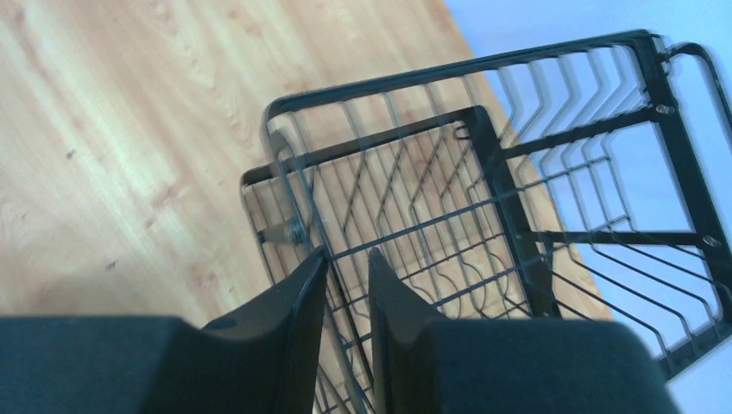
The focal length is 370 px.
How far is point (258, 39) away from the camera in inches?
16.25

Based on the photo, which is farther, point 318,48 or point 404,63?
point 404,63

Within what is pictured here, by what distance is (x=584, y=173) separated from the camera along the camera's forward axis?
0.46 meters

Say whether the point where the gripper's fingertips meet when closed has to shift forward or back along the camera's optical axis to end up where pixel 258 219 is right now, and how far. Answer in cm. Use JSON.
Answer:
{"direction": "forward", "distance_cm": 24.2}

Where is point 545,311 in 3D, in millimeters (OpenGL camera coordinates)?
(226, -133, -457)

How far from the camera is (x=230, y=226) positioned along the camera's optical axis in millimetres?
382

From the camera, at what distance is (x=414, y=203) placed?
450mm

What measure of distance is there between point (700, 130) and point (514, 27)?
0.22 m

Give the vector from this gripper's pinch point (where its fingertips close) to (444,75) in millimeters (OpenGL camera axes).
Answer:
(49, 88, -47)

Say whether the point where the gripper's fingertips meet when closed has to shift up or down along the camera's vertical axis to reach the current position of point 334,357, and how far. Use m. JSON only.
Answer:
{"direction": "down", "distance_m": 0.145}

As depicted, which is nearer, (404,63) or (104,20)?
(104,20)

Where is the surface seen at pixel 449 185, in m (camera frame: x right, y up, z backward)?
(0.109, 0.024, -0.467)

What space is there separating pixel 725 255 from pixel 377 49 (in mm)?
382

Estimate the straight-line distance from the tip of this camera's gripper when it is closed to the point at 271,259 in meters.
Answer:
0.26

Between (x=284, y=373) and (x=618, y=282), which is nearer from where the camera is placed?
(x=284, y=373)

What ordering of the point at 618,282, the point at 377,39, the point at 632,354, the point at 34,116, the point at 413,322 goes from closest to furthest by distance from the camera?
the point at 632,354 < the point at 413,322 < the point at 34,116 < the point at 377,39 < the point at 618,282

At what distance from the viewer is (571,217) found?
50.0cm

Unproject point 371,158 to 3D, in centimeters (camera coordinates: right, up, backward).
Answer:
(1.1, 5.5, -43.9)

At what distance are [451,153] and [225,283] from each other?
1.003 feet

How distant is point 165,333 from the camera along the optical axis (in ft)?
0.13

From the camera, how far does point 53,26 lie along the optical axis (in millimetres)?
353

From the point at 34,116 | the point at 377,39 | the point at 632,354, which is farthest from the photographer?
the point at 377,39

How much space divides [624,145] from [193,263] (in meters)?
0.47

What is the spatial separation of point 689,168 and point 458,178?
243 mm

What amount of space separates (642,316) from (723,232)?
0.31 m

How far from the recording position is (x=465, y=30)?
0.50 m

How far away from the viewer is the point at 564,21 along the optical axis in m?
0.39
